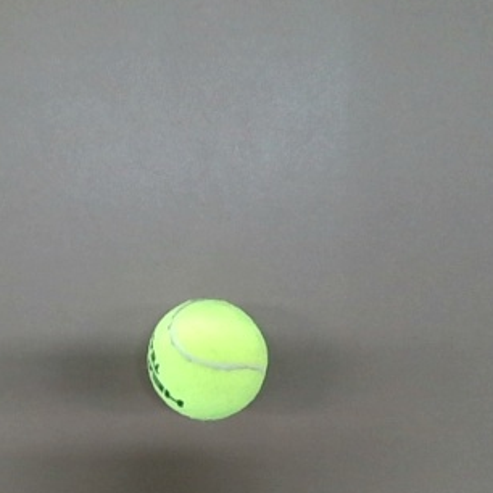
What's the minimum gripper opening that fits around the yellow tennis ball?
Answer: roughly 2.5 inches
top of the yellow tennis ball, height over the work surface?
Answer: It reaches 2.2 inches.
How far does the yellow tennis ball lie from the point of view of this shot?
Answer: That's 12.5 inches.
